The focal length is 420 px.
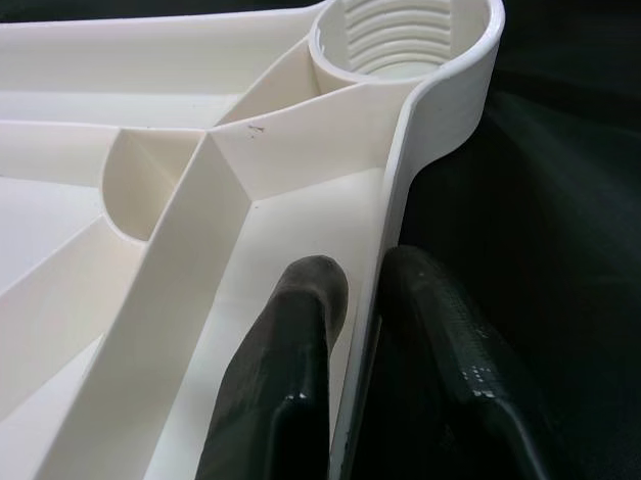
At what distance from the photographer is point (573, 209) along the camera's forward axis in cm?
12.0

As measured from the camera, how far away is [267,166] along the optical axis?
0.146 m

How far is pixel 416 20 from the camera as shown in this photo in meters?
0.147

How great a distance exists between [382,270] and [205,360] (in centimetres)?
7.4

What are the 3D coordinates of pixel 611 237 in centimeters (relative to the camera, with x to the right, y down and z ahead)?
(7.9, -0.1, 11.2)

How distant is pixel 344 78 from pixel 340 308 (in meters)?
0.076

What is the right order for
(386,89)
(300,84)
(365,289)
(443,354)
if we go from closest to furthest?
(443,354) → (365,289) → (386,89) → (300,84)

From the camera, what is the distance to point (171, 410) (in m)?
0.125

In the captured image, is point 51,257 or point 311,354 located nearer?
point 311,354

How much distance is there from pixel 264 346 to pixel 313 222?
85mm

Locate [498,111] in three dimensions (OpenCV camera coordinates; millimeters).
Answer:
(64, -46, 149)

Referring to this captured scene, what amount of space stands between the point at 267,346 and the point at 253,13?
6.02 inches

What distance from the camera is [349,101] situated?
119 mm

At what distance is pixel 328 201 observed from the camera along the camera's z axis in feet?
0.482

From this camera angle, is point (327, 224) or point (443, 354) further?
point (327, 224)

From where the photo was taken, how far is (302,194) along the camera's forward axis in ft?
0.506

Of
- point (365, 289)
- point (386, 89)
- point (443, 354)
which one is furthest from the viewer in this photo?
point (386, 89)

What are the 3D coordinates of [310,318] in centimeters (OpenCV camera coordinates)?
(-0.2, 1.3, 6.8)

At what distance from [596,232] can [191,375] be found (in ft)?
0.413

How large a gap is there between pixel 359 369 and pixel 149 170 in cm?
11.0

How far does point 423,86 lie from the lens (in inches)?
4.33

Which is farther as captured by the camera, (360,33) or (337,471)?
(360,33)

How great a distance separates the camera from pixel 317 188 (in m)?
0.152
